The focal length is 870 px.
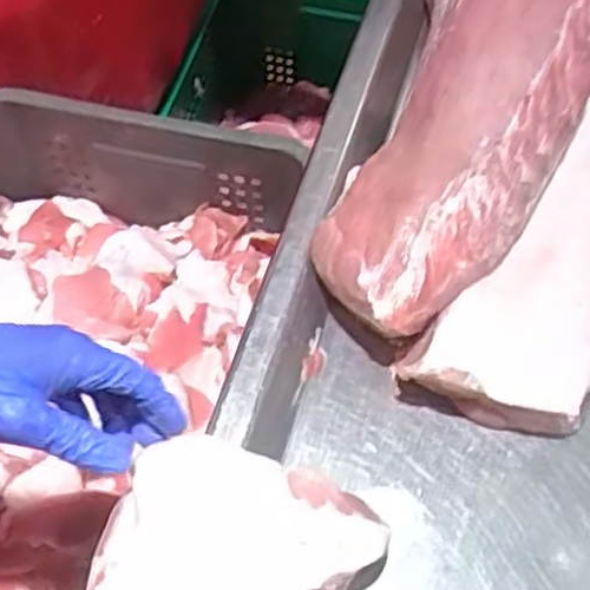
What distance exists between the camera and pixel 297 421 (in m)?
0.570

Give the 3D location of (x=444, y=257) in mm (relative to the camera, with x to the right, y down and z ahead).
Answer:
(96, -24, 567)

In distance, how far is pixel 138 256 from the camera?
32.88 inches

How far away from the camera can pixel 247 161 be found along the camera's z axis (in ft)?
2.714

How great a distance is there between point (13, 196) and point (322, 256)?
0.469 m

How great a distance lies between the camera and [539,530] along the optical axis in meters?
0.539

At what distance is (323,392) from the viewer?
22.93 inches

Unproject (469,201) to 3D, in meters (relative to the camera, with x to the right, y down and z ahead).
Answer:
(0.113, -0.061, 0.573)

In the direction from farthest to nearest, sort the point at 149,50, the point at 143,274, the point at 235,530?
the point at 149,50, the point at 143,274, the point at 235,530

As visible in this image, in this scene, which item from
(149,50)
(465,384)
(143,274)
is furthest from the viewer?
(149,50)

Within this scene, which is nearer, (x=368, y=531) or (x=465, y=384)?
(x=368, y=531)

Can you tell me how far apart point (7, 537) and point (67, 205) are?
0.399 m

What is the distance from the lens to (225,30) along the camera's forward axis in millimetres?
1419

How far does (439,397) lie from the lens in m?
0.572

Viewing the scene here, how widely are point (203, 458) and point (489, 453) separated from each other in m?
0.198

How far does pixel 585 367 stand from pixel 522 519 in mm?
105

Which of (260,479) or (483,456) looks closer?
(260,479)

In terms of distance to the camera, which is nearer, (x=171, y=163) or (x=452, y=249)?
(x=452, y=249)

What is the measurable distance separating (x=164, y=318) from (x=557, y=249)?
35.5 centimetres

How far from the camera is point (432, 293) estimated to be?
0.560 metres

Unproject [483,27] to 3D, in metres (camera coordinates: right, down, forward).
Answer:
(0.134, -0.191, 0.635)

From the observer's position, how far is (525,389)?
545 mm

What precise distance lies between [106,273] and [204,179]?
0.142 metres
